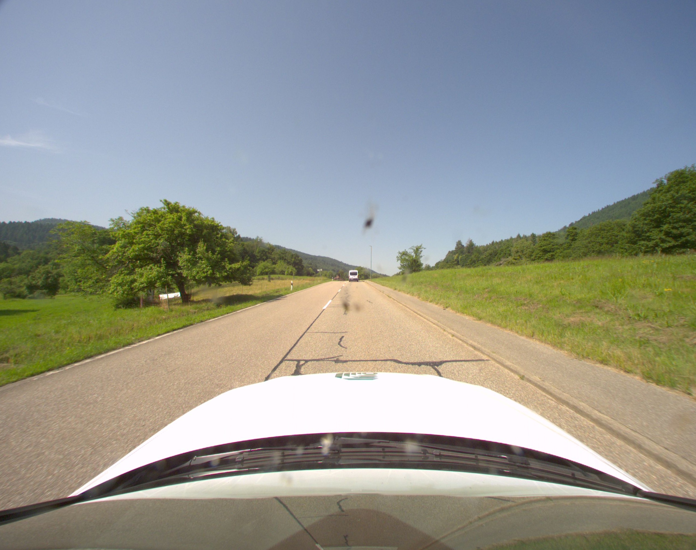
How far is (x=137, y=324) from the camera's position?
30.1 ft

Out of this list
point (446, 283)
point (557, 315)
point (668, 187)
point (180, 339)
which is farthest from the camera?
point (668, 187)

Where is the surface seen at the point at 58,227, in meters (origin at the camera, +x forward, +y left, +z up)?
(23.31, 26.37, 4.07)

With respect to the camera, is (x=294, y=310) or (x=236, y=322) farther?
(x=294, y=310)

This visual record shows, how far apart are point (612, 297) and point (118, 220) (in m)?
37.9

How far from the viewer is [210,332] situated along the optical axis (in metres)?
7.50

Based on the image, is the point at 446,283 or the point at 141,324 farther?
the point at 446,283

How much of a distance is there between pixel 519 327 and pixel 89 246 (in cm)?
3467

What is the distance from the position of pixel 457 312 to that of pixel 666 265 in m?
5.36

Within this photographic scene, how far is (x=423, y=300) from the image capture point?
13941mm

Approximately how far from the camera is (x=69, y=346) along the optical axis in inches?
260

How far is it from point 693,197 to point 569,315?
45.7 m

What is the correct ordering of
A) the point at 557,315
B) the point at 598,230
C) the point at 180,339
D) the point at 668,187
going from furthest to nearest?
the point at 598,230
the point at 668,187
the point at 180,339
the point at 557,315

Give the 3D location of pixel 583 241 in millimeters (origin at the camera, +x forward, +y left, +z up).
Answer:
(59794, -53000, 7366)

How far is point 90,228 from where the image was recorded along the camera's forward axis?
82.5 ft

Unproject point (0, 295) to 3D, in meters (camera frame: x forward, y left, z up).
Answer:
(72.25, 97.64, -5.86)

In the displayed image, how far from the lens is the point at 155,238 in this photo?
51.9ft

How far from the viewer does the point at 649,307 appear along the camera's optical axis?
4.87m

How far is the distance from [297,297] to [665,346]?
55.9 ft

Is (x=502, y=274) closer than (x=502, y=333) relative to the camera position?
No

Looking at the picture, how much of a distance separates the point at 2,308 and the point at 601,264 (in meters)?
101

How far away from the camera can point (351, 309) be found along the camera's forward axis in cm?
1192

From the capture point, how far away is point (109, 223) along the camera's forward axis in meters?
26.9
